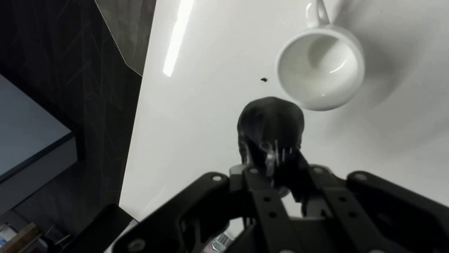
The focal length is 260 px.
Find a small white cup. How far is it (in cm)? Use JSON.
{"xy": [320, 60], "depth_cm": 22.0}
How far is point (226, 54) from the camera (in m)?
0.269
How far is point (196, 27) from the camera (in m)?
0.268
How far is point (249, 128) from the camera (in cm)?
15.4
